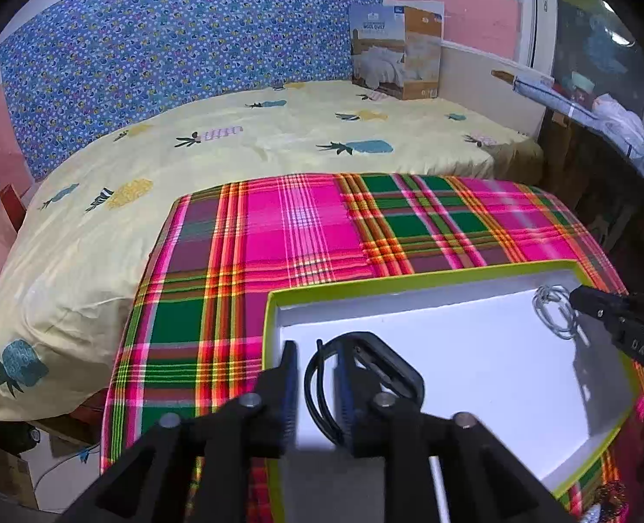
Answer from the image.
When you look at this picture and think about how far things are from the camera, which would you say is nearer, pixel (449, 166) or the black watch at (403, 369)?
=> black watch at (403, 369)
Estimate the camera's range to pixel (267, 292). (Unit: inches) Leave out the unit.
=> 7.1
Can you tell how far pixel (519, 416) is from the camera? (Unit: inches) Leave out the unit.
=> 4.4
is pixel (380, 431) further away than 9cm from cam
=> nope
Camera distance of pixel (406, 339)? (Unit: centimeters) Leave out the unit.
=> 15.3
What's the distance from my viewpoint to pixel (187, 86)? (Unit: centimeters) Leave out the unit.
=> 86.7
